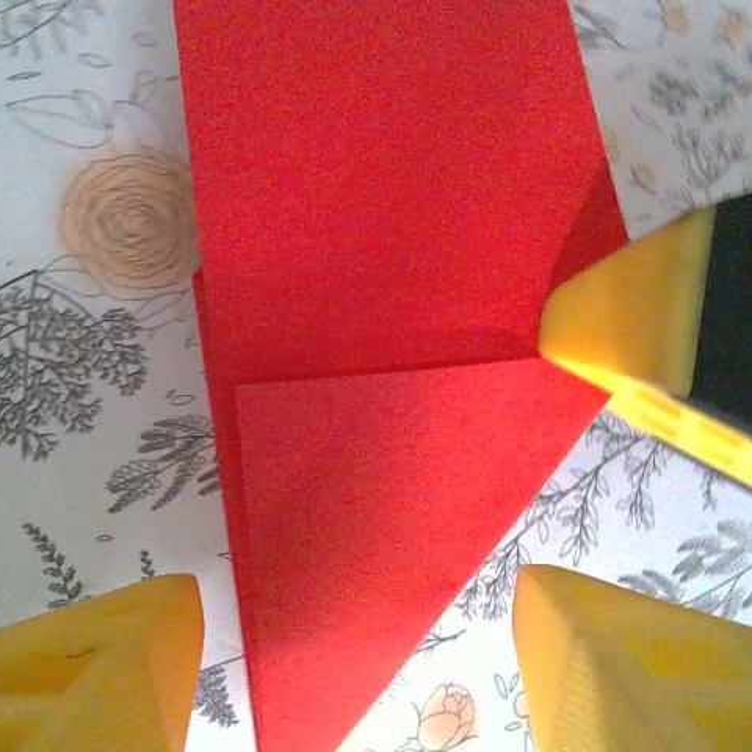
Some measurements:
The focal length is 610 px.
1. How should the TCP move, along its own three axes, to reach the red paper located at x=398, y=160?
Right by 0.4 inches, up by 2.2 inches, forward by 3.0 inches.
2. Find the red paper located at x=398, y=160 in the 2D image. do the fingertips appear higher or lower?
Lower.
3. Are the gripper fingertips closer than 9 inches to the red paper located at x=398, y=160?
Yes.
